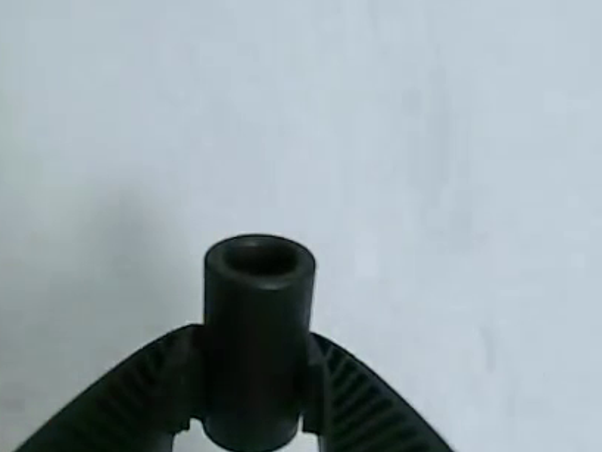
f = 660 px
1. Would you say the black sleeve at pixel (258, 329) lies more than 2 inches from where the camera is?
Yes
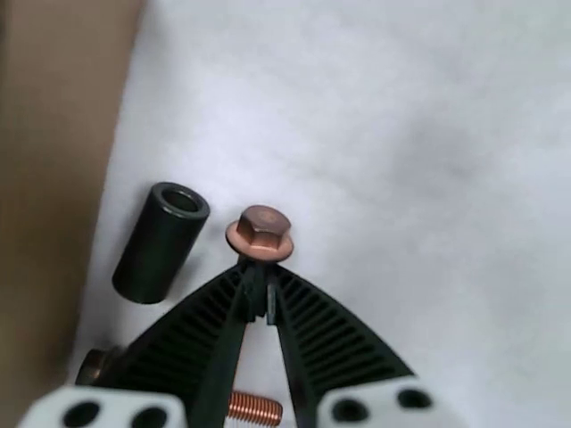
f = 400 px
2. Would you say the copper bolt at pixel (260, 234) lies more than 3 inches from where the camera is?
Yes
